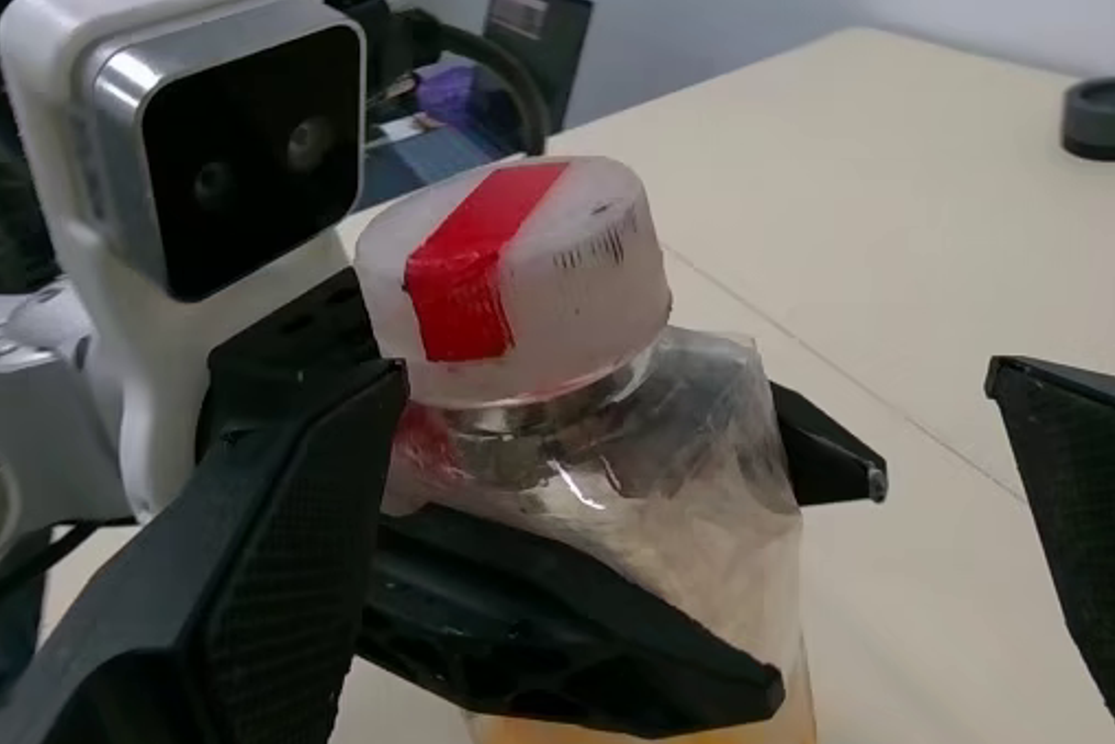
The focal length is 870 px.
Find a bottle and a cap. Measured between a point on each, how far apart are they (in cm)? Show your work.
Bottle: at (611, 433), depth: about 11.2 cm
Cap: at (514, 282), depth: about 10.5 cm
Gap across the image: about 2.3 cm
Depth gap = 11.2 - 10.5 = 0.7 cm
Total distance = sqrt(gap across the image^2 + depth gap^2) = sqrt(2.3^2 + 0.7^2) = 2.4 cm
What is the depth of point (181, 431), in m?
0.159
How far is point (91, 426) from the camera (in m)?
0.198
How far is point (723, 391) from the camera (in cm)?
11.6
